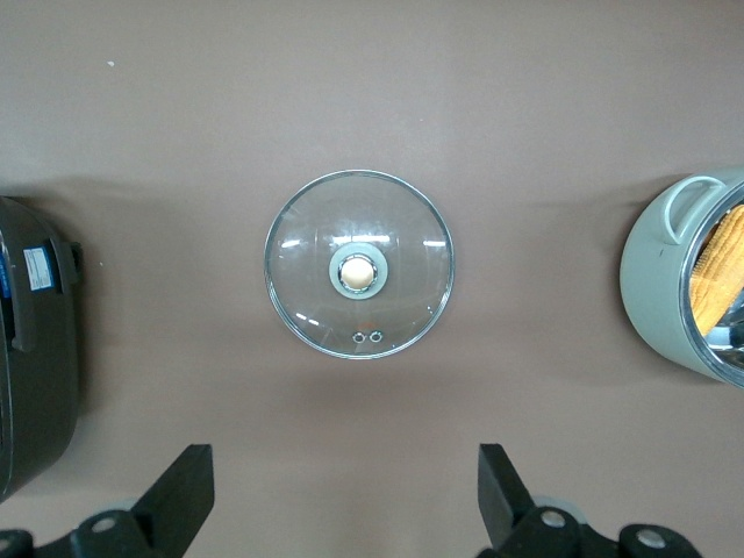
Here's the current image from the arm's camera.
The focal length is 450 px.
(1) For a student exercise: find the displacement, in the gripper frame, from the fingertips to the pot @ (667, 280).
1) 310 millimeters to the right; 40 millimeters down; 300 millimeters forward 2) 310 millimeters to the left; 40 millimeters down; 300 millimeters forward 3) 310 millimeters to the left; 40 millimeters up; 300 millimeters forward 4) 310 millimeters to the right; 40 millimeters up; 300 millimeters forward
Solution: 4
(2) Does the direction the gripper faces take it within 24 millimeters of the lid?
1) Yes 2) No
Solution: 2
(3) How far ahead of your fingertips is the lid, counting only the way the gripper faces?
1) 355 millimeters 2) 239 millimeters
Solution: 1
